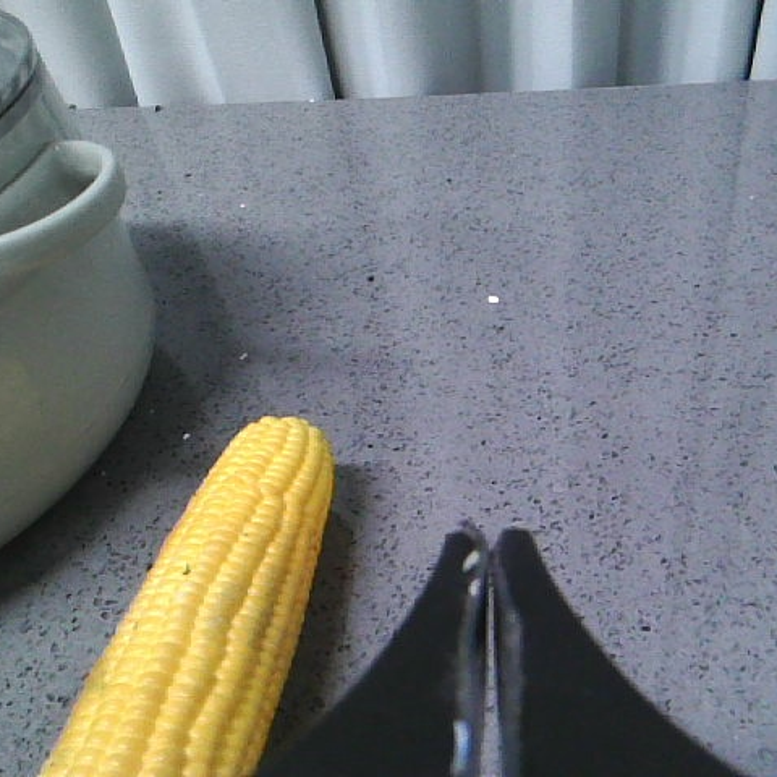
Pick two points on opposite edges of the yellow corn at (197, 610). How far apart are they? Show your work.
Real size: about 4.6 cm
Endpoints: (144, 584), (292, 657)
Size in the image = sqrt((292 - 144)^2 + (657 - 584)^2) = 165 px
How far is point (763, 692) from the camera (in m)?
0.234
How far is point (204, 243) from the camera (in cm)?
44.5
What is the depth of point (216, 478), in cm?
25.1
